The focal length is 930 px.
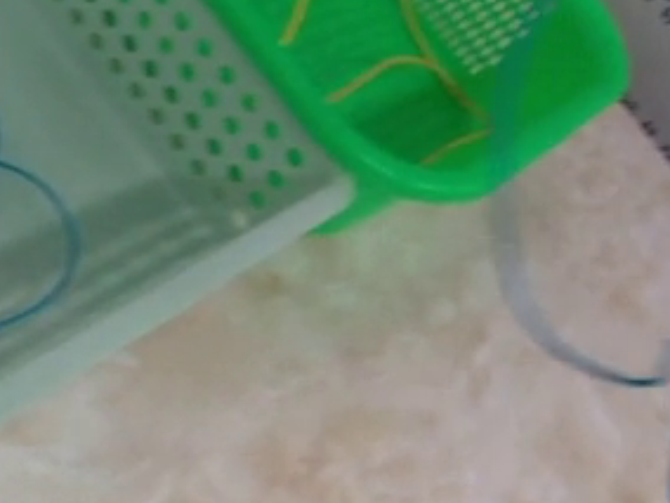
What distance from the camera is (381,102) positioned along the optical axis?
52.6cm

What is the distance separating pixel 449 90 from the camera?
56.3 centimetres

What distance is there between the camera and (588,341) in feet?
1.706

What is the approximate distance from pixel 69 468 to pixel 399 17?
13.86 inches

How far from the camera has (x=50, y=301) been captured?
359 millimetres

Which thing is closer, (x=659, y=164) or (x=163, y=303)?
(x=163, y=303)

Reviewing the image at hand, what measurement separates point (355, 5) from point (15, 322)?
302 mm

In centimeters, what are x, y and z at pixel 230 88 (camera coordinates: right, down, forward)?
(-4.2, -6.6, 37.7)

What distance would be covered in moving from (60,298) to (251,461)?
0.097 m

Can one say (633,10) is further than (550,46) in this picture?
Yes

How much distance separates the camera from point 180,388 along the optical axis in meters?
0.372

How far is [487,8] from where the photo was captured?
0.551 m

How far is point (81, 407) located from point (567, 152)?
1.256 ft

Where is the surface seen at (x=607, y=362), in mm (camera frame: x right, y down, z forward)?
(153, 62, 517)

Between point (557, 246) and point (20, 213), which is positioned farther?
point (557, 246)

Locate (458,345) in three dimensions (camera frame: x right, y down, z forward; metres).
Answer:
(0.062, 0.046, 0.464)

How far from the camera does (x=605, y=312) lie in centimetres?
54.0

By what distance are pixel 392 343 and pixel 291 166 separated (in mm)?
112

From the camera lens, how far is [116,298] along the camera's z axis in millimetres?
374

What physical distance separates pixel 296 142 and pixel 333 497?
14.3cm

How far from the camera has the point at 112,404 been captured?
1.161 feet

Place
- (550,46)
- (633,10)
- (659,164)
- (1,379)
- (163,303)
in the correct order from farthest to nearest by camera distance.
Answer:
1. (633,10)
2. (659,164)
3. (550,46)
4. (163,303)
5. (1,379)

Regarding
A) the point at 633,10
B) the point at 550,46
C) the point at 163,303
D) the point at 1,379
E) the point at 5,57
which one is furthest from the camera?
the point at 633,10
